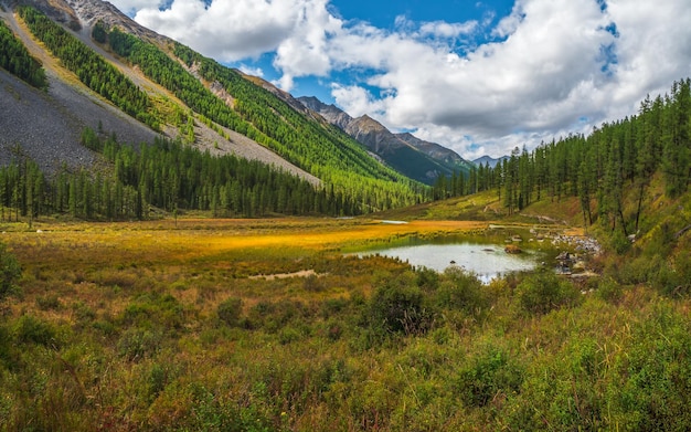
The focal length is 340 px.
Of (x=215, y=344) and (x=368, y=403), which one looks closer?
(x=368, y=403)

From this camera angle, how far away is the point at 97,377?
6508mm

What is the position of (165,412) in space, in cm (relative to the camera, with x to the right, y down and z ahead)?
(-267, 290, 509)

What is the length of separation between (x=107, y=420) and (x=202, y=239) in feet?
190

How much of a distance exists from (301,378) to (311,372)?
0.73 ft

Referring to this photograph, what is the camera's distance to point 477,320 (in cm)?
1140

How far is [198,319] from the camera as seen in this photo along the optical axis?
1550 cm

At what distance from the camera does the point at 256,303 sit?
1873 centimetres

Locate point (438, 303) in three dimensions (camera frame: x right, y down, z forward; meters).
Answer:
(3.63, 3.40, 13.42)

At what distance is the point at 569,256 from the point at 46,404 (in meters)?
45.3

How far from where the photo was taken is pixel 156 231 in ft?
237

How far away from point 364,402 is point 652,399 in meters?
3.82

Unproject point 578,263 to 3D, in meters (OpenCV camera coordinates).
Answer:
(23.12, 4.70, 34.12)

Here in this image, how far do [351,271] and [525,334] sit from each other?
24084 millimetres

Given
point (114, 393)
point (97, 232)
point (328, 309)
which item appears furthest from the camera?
point (97, 232)

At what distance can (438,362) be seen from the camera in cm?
752

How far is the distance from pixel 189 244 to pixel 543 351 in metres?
51.9

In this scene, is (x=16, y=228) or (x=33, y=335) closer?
(x=33, y=335)

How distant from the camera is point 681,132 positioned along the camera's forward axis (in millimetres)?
62281

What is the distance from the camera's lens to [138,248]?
44.9 m

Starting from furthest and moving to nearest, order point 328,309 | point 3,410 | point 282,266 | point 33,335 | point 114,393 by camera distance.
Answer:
point 282,266 > point 328,309 > point 33,335 > point 114,393 > point 3,410

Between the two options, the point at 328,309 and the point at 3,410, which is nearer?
the point at 3,410

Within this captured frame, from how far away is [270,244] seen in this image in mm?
52562
